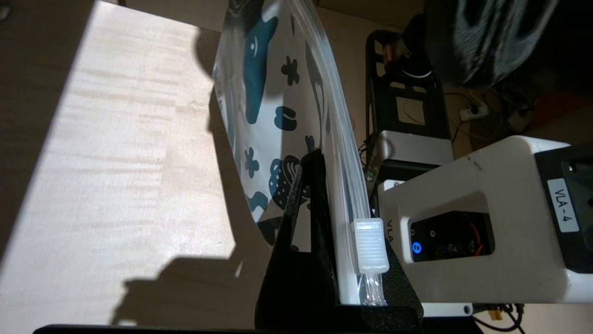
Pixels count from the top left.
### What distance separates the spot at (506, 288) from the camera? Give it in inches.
Approx. 9.8 in

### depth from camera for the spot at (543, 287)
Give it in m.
Approx. 0.224 m

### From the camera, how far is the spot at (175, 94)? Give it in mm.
Approx. 254 mm

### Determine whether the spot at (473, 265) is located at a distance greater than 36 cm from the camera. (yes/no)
No

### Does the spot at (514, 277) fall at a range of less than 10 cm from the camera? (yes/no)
No

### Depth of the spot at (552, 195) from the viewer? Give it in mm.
Approx. 226 mm

